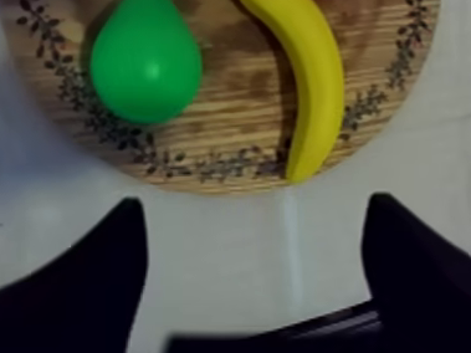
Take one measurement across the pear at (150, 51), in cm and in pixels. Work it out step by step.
True span ≈ 7.0 cm
Opposite edges: (90, 83), (191, 30)
Apparent span = √((191 - 90)² + (83 - 30)²) = 114 px
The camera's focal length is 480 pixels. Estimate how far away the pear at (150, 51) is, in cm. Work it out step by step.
Depth = focal length · true span / apparent span = 480 · 7.0 / 114 = 29.5 cm
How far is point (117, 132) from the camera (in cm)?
32.3
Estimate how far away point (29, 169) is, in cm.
31.2
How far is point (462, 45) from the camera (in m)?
0.395
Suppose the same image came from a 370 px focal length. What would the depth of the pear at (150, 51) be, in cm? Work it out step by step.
Depth = focal length · true span / apparent span = 370 · 7.0 / 114 = 22.7 cm
